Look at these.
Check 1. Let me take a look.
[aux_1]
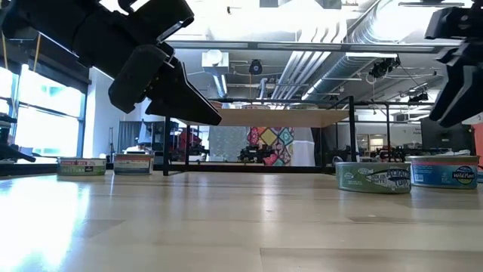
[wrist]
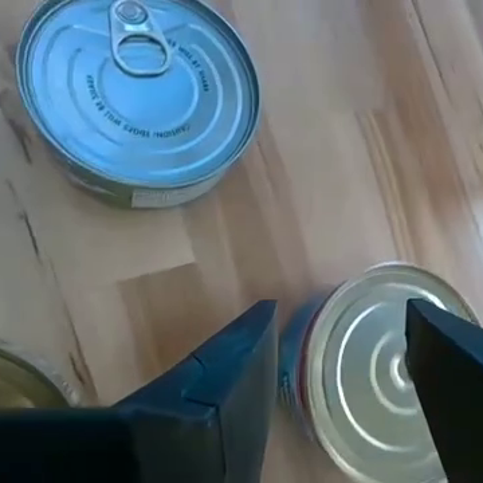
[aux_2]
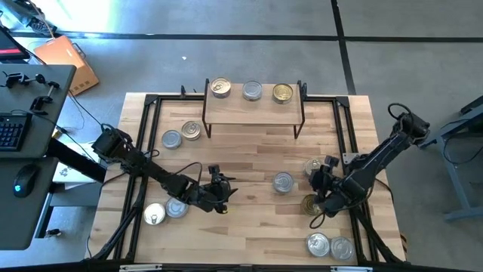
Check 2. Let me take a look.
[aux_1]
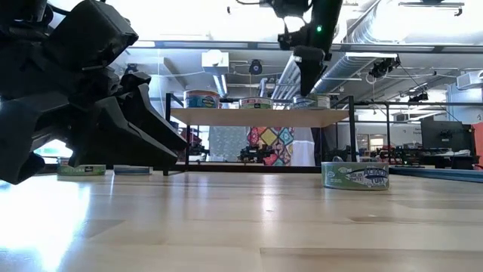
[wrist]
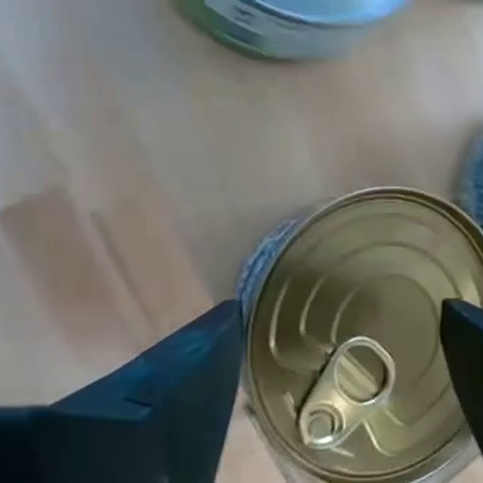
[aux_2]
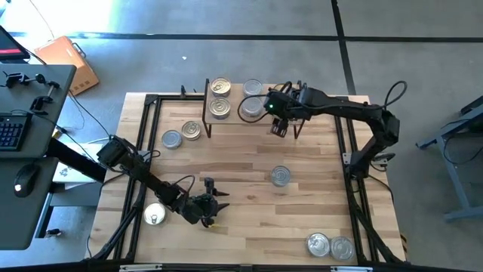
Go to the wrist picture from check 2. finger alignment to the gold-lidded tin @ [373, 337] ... Right by 13mm, then down by 32mm.
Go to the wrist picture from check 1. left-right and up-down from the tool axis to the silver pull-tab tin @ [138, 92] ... Left by 74mm, then up by 52mm.
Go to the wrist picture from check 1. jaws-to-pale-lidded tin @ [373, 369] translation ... Right by 14mm, then down by 45mm, then forward by 40mm.
